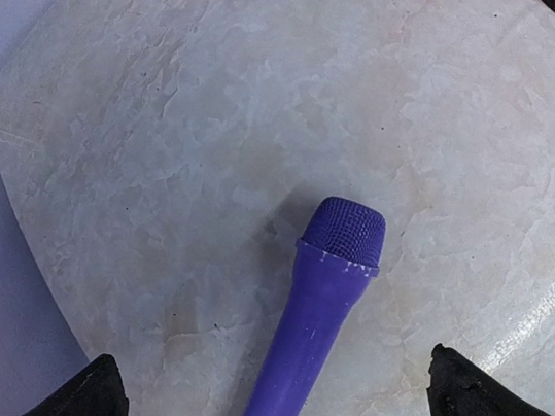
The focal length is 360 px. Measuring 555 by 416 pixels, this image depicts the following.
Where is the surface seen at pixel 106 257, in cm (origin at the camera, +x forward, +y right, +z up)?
(27.0, -13.7, -4.1)

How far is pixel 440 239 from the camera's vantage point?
0.214 metres

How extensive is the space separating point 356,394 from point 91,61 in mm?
363

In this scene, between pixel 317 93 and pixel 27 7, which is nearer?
pixel 317 93

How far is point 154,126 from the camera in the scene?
27.2 cm

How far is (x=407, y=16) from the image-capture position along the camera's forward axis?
0.233 m

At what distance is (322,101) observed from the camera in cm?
24.2

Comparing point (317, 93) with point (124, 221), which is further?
point (124, 221)

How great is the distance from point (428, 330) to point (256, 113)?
0.187 meters

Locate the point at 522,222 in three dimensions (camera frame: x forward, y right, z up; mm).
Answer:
(201, 160, -11)

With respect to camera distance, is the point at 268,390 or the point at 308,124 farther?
the point at 308,124

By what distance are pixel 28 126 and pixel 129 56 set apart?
0.142 metres

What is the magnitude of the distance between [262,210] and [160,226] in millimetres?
80

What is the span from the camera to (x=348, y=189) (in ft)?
0.759

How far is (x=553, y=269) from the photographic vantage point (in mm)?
191

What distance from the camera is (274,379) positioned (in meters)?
0.193

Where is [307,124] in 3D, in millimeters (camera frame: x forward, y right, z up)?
(243, 20, 57)

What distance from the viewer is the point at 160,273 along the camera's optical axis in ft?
0.843

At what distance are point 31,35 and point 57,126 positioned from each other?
0.161 meters

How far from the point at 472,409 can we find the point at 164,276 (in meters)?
0.226

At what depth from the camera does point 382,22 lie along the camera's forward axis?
0.780 feet

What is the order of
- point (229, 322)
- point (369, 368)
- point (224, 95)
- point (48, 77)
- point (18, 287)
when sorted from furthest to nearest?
1. point (48, 77)
2. point (18, 287)
3. point (224, 95)
4. point (229, 322)
5. point (369, 368)

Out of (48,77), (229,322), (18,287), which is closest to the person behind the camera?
(229,322)
